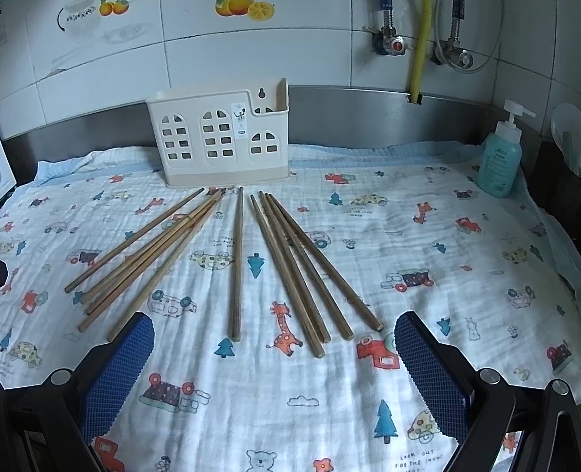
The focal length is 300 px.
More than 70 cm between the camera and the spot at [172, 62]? No.
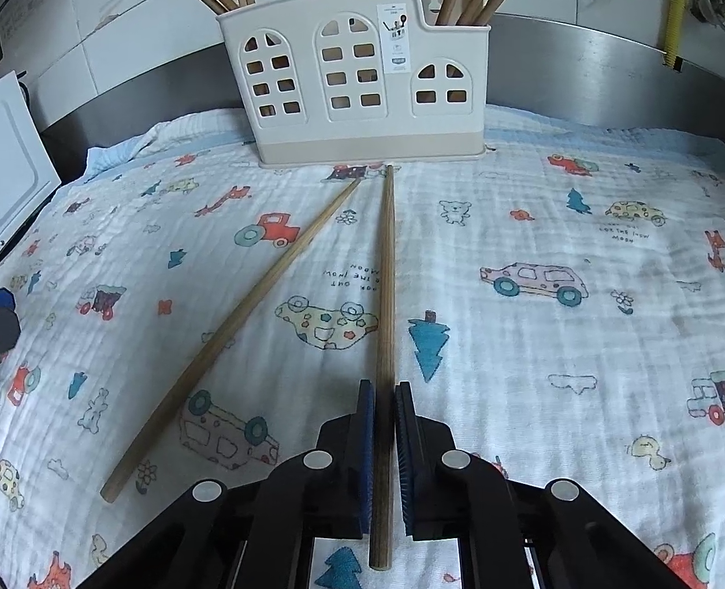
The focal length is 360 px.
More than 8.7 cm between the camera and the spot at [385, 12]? Yes.
